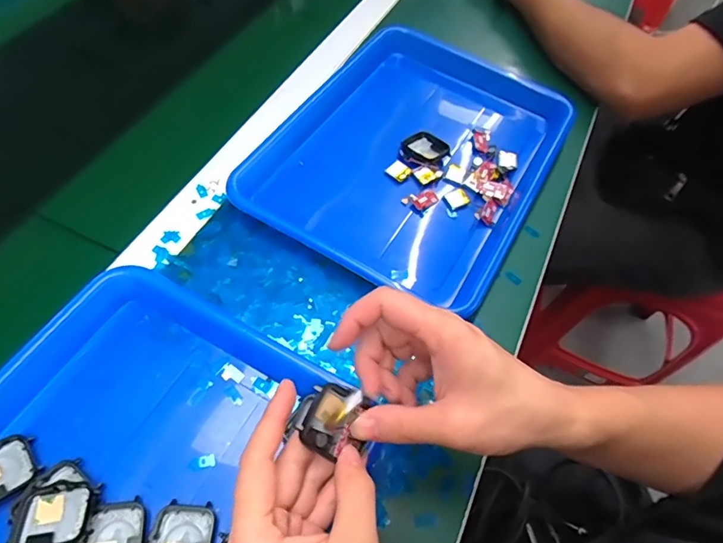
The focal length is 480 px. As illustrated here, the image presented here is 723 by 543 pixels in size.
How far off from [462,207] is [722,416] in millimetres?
262

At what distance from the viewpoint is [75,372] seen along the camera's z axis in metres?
0.345

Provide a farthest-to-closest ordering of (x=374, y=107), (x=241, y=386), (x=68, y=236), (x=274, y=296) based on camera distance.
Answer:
(x=68, y=236) > (x=374, y=107) > (x=274, y=296) > (x=241, y=386)

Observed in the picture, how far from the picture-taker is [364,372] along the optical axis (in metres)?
0.292

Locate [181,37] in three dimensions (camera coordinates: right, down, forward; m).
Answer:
(-0.452, -0.585, 1.200)

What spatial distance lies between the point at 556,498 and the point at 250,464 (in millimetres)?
374

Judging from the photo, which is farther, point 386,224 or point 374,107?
point 374,107

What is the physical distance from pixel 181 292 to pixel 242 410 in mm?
102

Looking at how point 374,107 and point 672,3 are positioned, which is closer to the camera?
point 374,107

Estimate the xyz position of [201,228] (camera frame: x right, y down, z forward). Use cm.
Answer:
(-14.5, -3.9, 43.4)

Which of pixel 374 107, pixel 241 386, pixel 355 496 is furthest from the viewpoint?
pixel 374 107

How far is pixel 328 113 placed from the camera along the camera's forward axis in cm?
54.1

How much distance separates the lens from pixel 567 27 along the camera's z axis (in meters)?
0.581

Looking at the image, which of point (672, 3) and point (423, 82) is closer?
point (423, 82)

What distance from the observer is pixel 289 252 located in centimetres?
43.1

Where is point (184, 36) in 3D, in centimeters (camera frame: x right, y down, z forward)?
(-44.3, -59.0, 120.0)

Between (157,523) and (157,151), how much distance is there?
500 millimetres

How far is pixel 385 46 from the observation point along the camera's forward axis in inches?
22.60

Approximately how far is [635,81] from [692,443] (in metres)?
0.400

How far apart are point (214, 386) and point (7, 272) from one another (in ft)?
1.388

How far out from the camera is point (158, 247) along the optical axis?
0.418 m

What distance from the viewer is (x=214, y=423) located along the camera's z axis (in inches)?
13.65

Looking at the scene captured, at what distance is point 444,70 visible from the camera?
22.47 inches
